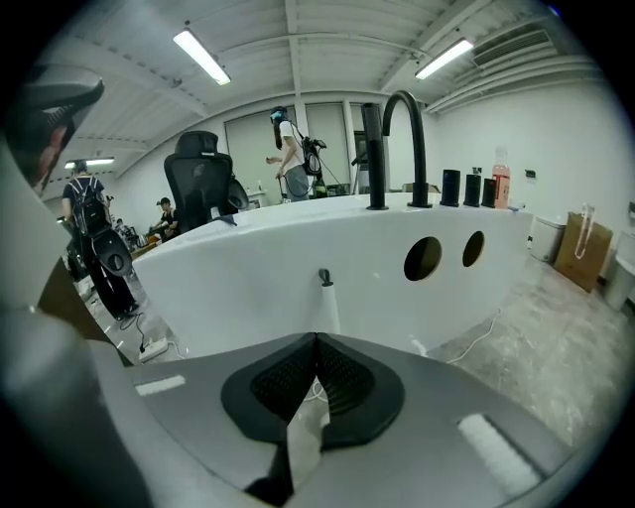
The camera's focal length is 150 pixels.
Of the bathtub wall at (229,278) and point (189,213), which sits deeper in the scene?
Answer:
Point (189,213).
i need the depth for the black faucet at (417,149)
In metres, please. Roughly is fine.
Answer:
0.23 metres.
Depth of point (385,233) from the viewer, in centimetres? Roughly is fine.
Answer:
24 centimetres.
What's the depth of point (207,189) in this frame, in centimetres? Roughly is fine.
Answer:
79 centimetres.
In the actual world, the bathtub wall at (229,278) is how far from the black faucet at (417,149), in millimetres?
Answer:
433 millimetres.
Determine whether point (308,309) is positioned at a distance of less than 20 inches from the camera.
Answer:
Yes.
